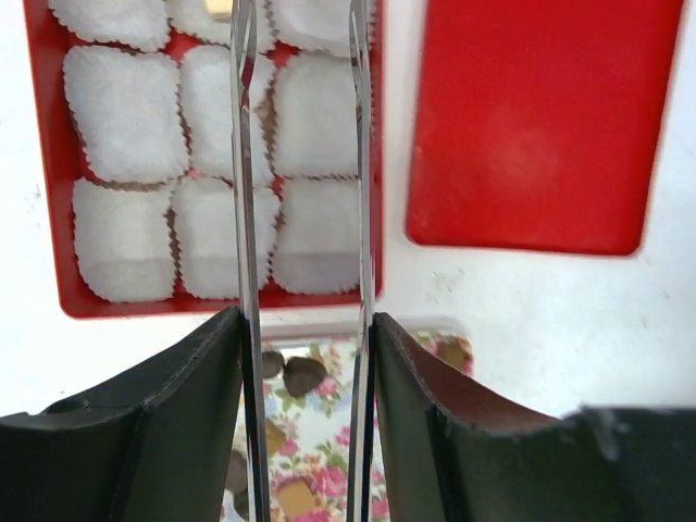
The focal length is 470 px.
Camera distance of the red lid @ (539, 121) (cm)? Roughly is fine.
around 37cm
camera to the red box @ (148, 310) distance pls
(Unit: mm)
around 297mm
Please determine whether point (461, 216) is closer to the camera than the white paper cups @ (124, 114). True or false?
false
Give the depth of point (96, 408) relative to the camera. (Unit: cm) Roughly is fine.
around 7cm
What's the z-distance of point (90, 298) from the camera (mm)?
around 305mm
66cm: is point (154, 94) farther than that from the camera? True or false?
false
